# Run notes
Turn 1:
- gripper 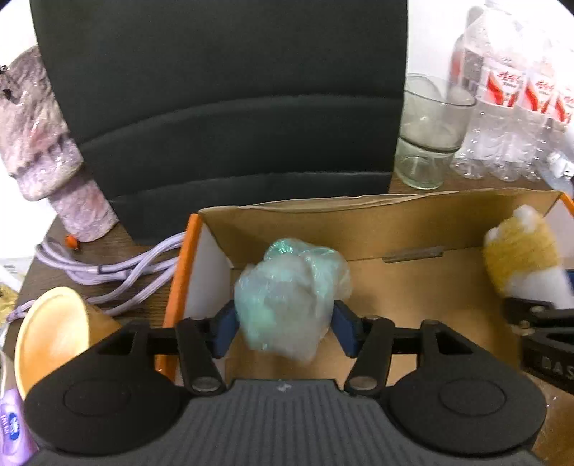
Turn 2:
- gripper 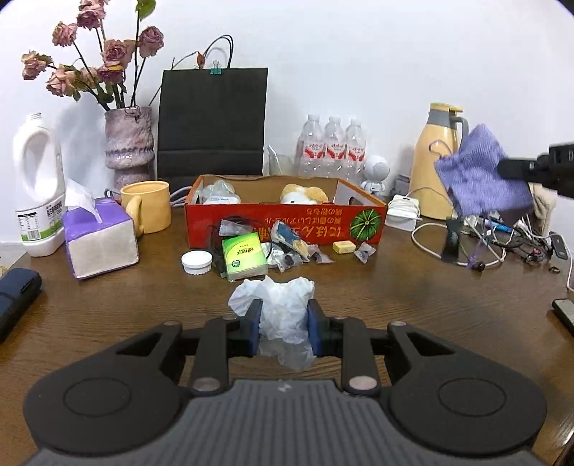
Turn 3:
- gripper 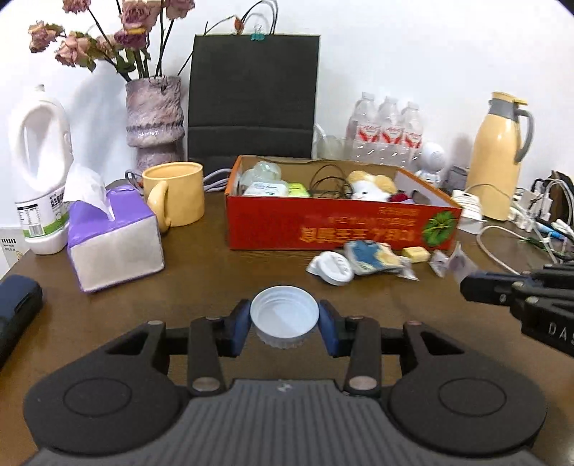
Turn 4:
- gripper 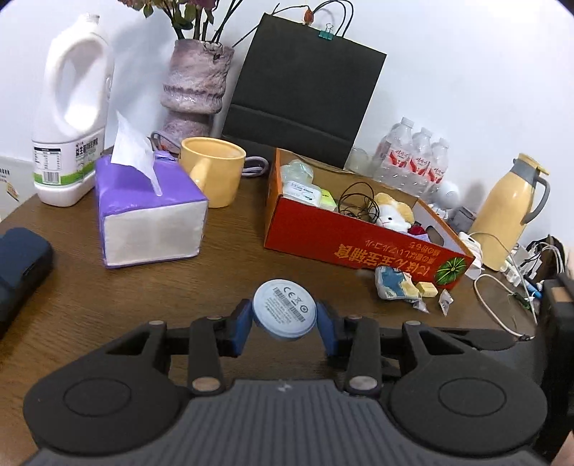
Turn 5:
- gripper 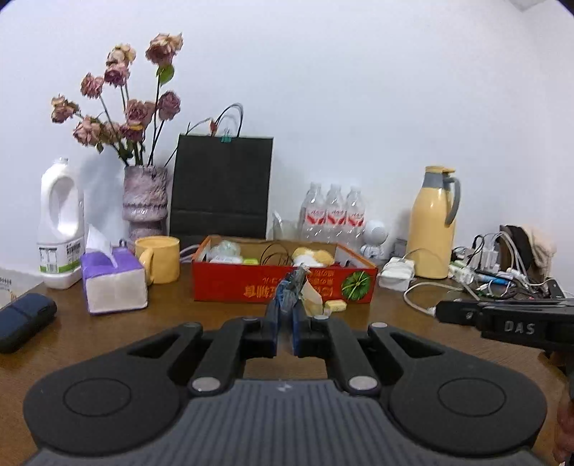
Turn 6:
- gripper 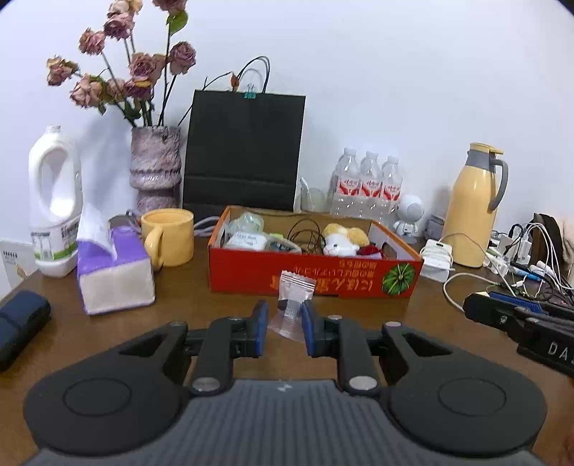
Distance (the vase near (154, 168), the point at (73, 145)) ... 22.0 cm
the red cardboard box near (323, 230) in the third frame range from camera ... 31.5 cm
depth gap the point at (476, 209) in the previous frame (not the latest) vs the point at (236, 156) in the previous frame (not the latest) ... 24.9 cm
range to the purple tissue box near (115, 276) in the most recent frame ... 27.0 cm
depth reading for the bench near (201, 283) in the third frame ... 26.1 cm
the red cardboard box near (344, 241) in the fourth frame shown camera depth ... 31.4 cm
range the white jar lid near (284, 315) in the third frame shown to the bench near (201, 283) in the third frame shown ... 15.1 cm
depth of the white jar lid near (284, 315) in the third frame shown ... 13.6 cm
